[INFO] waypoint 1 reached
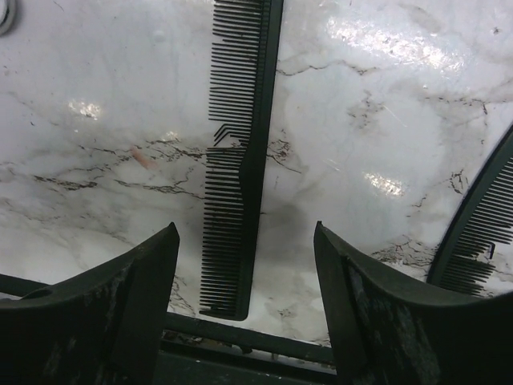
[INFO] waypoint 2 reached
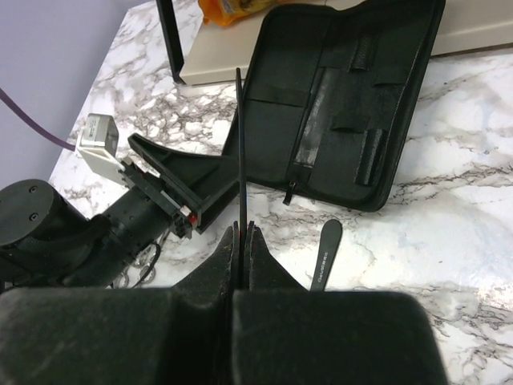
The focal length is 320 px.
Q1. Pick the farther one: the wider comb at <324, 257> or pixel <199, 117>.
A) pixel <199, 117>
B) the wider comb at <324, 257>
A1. A)

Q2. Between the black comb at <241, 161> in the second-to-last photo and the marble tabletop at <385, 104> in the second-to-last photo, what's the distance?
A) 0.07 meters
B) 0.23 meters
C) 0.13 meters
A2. A)

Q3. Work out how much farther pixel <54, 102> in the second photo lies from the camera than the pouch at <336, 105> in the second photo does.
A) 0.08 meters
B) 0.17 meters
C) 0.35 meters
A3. C)

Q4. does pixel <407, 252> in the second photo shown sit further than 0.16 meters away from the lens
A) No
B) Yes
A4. B)

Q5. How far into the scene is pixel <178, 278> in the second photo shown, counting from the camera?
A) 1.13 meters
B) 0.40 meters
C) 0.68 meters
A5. B)

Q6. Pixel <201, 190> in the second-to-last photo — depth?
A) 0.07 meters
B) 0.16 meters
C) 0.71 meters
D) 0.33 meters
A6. B)

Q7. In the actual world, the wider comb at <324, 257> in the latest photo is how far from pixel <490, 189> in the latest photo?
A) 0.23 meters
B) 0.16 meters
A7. B)

